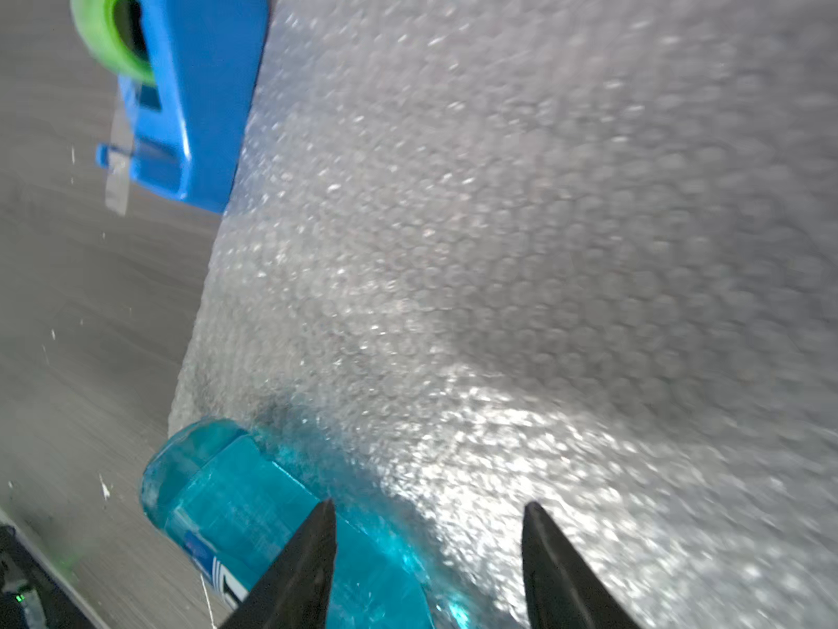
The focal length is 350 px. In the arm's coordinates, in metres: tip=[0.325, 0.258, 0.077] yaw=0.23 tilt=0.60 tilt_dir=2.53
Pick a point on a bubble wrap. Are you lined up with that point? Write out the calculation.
Bubble wrap: pixel (583, 256)
Going straight down, the gripper lands at: (499, 439)
Error right in the image: about 0.033 m
Error up in the image: about 0.070 m
Image right, in the arm's axes = (cos(yaw), sin(yaw)) = (cos(0.23), sin(0.23)) = (0.974, 0.228)
Image up, in the arm's axes = (-sin(yaw), cos(yaw)) = (-0.228, 0.974)
Move = error right * image right + error up * image up = 0.033 * (0.974, 0.228) + 0.070 * (-0.228, 0.974) = (0.016, 0.076) m
Target = tip + move = (0.325, 0.258) + (0.016, 0.076) = (0.341, 0.334) m
Distance to move = sqrt(0.016^2 + 0.076^2) = 0.078 m
Lined up (within 0.02 m)? 0.078 >= 0.02, so no
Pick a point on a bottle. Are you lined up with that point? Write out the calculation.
Bottle: pixel (219, 496)
Going straight down, the gripper lands at: (499, 439)
Error right in the image: about -0.126 m
Error up in the image: about -0.032 m
Image right, in the arm's axes = (cos(yaw), sin(yaw)) = (cos(0.23), sin(0.23)) = (0.974, 0.228)
Image up, in the arm's axes = (-sin(yaw), cos(yaw)) = (-0.228, 0.974)
Move = error right * image right + error up * image up = -0.126 * (0.974, 0.228) + (-0.032) * (-0.228, 0.974) = (-0.115, -0.060) m
Target = tip + move = (0.325, 0.258) + (-0.115, -0.060) = (0.210, 0.198) m
Distance to move = sqrt((-0.115)^2 + (-0.060)^2) = 0.130 m
Lined up (within 0.02 m)? 0.130 >= 0.02, so no
